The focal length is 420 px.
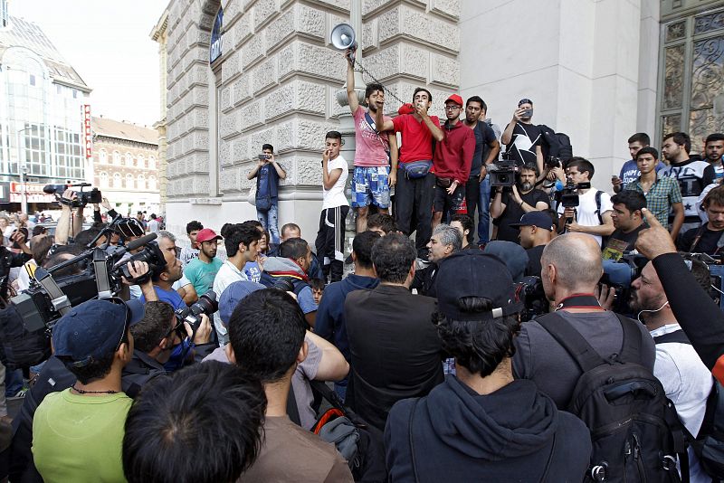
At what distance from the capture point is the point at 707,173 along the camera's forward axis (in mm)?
4164

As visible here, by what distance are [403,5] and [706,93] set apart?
4.60 m

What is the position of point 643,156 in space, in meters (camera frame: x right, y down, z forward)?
(2.84, -0.85, 4.29)

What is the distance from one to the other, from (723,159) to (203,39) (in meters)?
12.3

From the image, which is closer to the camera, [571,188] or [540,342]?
[540,342]

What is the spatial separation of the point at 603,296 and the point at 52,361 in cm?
277

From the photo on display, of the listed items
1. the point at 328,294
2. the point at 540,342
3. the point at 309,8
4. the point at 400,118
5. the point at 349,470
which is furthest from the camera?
the point at 309,8

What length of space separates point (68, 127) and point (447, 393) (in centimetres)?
6293

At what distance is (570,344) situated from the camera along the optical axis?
5.01 ft

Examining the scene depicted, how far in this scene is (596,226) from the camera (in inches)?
169

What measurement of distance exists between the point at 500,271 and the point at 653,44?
7.49 m

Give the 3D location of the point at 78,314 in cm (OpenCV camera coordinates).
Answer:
(-113, 29, 169)

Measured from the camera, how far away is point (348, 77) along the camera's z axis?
4.79m

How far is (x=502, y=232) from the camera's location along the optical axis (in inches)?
204

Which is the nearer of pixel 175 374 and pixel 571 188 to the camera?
pixel 175 374

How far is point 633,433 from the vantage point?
1396mm

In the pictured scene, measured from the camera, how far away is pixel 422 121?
200 inches

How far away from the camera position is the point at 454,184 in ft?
16.7

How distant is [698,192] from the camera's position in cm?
421

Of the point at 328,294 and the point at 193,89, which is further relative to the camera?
the point at 193,89

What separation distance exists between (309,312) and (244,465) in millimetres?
2070

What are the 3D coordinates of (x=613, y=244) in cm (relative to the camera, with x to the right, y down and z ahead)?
(195, 2, 329)

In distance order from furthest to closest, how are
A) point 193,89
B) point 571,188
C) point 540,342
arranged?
point 193,89
point 571,188
point 540,342
